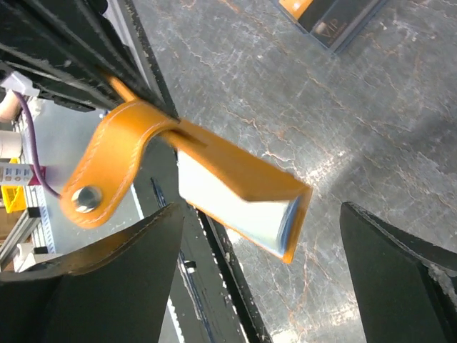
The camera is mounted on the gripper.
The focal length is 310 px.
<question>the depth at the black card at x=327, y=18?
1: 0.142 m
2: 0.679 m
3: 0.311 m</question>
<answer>3</answer>
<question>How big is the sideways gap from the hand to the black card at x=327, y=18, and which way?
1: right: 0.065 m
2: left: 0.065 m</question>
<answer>1</answer>
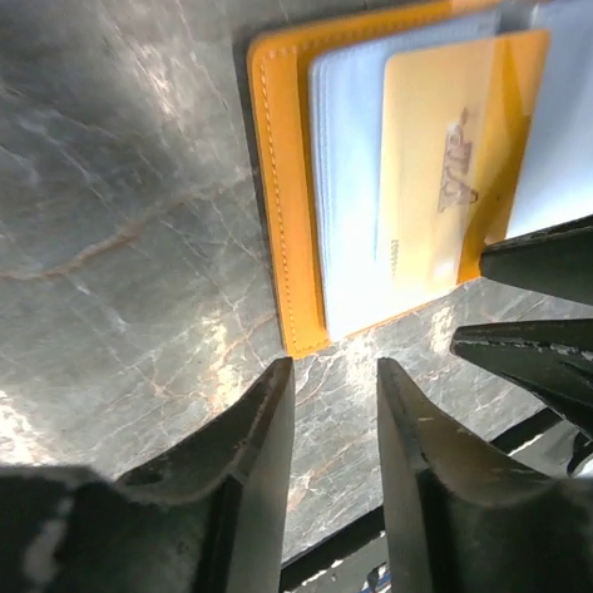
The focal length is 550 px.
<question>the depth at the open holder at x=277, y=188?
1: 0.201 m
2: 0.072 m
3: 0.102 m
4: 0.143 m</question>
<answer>4</answer>
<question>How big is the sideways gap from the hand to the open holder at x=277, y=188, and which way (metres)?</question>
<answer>left: 0.015 m</answer>
